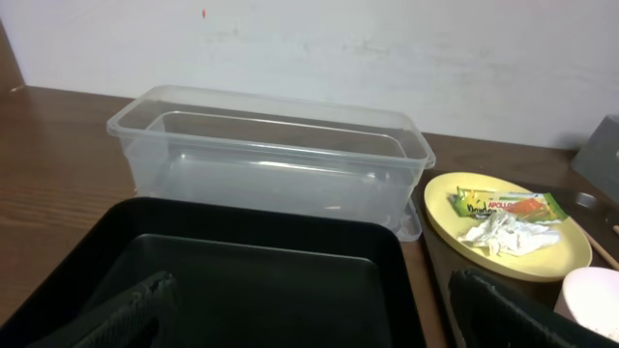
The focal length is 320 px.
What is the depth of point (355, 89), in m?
0.585
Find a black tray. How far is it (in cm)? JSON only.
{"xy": [252, 280], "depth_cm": 28.5}
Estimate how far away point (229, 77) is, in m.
0.582
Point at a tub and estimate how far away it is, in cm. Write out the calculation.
Position in the image: (271, 154)
Opposite edges: (106, 126), (419, 179)
Size in the image = √((419 − 106)² + (179 − 126)²) = 317 px
Physical size ≈ 29.7 cm
Depth = focal length × physical size ÷ size in the image = 320 × 29.7 ÷ 317 = 30.0 cm
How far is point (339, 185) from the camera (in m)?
0.317
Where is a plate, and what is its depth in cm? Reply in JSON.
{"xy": [572, 246], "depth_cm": 35.8}
